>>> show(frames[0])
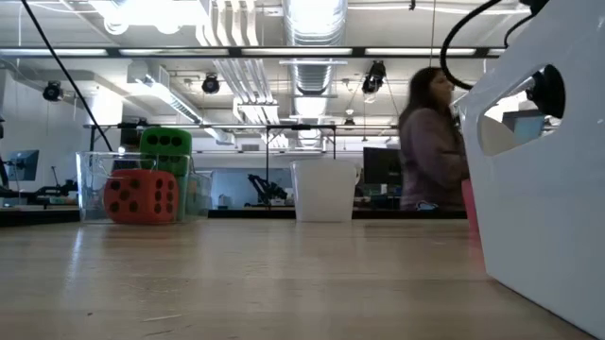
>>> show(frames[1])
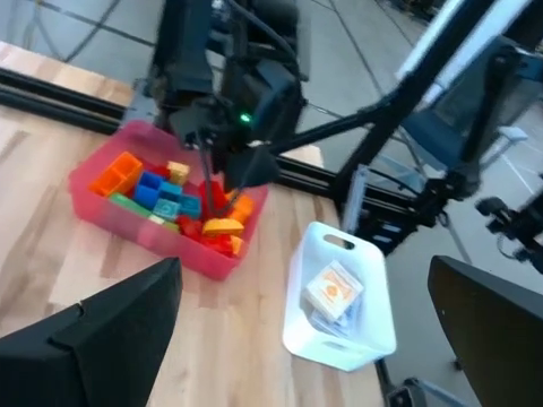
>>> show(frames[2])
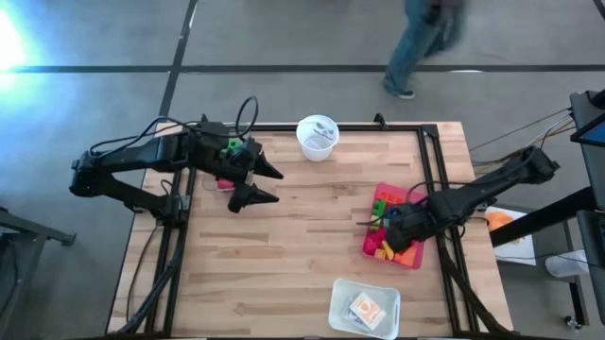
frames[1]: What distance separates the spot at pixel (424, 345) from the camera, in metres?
1.720 m
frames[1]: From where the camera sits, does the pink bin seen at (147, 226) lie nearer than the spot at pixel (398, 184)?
Yes
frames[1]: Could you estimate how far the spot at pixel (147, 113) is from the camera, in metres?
0.683 m
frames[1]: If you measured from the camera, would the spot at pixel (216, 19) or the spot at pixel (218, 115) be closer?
The spot at pixel (218, 115)
